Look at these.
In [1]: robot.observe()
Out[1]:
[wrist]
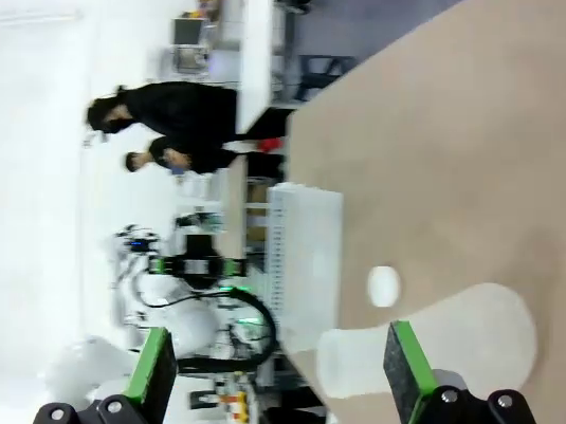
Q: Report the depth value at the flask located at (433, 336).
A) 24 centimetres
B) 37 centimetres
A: A)
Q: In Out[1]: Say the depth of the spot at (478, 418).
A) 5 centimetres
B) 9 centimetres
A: B)
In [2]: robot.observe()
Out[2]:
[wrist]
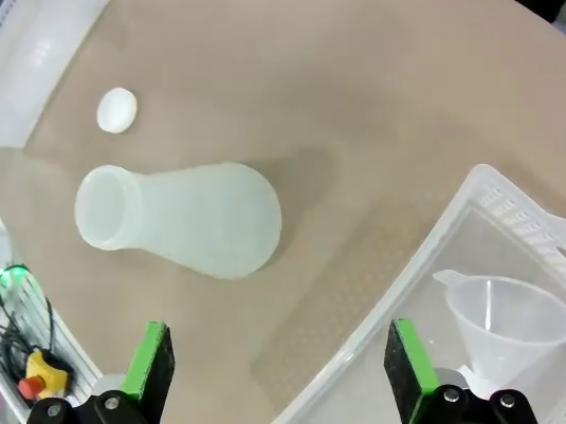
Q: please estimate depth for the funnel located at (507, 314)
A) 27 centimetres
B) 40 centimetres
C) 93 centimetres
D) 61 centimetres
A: A)
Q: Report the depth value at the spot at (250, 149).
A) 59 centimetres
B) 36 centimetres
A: B)
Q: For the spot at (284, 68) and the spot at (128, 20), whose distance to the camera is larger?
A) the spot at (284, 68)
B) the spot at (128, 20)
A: B)
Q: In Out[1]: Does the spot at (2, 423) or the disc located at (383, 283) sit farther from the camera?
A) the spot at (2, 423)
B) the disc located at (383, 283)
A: A)
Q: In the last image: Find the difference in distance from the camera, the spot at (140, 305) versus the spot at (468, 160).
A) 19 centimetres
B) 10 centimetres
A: B)
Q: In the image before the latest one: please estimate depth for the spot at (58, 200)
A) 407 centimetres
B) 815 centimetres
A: A)
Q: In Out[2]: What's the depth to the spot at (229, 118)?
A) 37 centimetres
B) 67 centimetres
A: A)
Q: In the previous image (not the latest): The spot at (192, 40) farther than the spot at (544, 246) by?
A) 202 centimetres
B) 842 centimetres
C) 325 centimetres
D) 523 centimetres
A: C)
